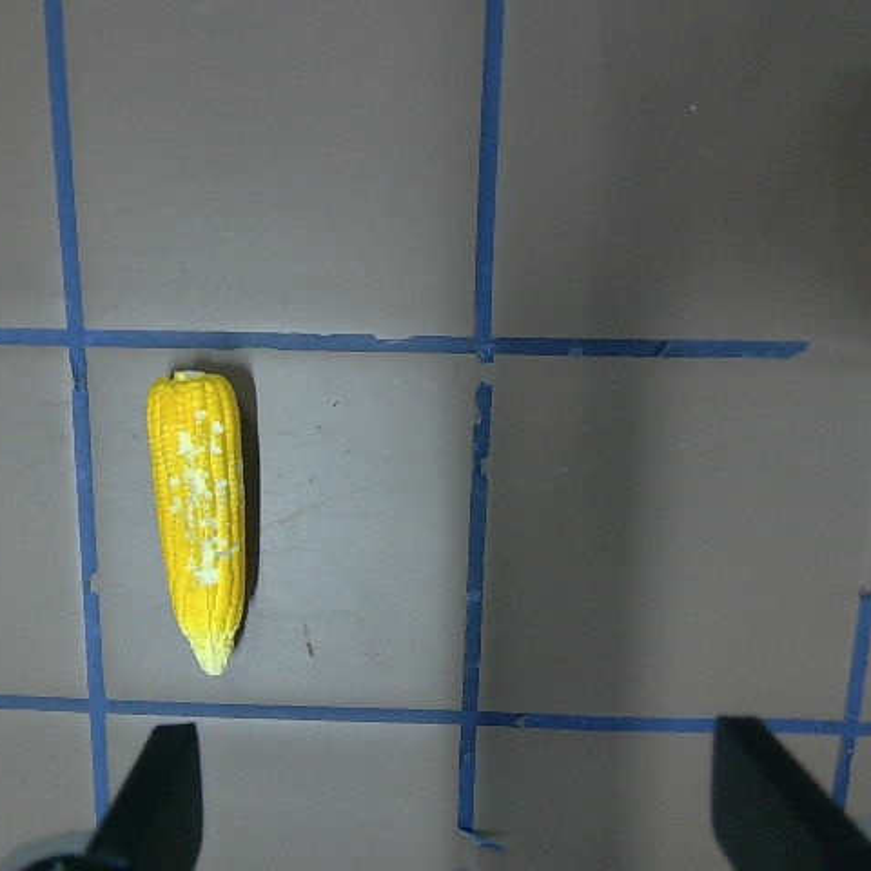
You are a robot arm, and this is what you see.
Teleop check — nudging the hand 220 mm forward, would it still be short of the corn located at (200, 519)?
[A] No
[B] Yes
[B]
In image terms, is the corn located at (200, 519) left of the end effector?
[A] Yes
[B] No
[A]
